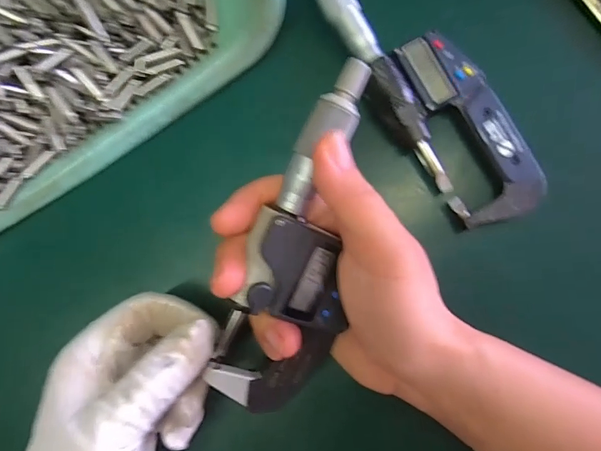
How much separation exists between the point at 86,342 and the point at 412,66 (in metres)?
0.212

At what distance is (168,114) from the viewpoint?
251 millimetres

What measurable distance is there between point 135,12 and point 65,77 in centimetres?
5.2

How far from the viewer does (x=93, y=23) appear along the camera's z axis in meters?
0.231

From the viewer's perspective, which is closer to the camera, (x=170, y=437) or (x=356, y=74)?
(x=356, y=74)

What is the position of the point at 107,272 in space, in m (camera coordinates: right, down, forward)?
(-0.164, 0.040, 0.367)

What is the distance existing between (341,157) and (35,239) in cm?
26.9

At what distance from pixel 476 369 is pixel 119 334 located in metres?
0.157

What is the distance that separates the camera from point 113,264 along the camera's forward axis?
369 millimetres

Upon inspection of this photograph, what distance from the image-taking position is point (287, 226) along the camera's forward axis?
0.177 meters

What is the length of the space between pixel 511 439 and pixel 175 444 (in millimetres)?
152

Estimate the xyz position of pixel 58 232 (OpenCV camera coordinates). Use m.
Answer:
(-0.188, 0.006, 0.336)

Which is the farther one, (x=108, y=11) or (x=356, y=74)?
(x=108, y=11)

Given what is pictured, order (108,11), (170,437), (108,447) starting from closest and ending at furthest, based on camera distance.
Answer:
(108,447), (170,437), (108,11)

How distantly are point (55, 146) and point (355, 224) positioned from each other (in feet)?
0.602

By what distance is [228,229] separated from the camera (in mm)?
184

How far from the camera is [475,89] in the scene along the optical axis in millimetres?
239

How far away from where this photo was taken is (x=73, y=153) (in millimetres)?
253

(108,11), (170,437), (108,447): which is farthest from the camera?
(108,11)

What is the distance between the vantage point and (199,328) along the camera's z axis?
7.23 inches

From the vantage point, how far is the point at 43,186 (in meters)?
0.250

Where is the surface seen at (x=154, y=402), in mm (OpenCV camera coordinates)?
(-58, 70, 172)

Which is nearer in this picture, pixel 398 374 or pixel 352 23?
pixel 398 374
